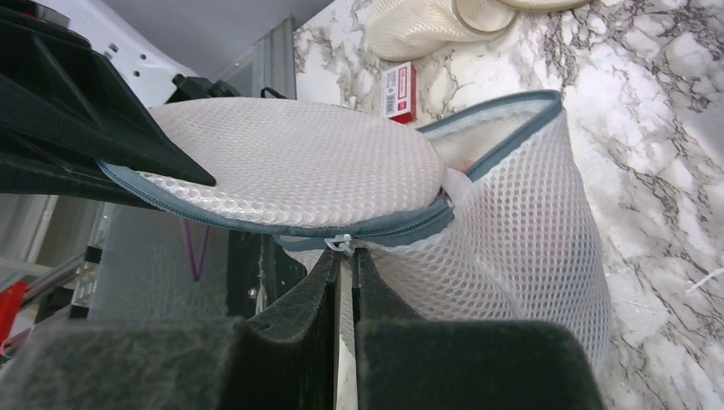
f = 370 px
From the end effector fingertips to the laundry bag seen at (340, 181) it is 2.9 centimeters.
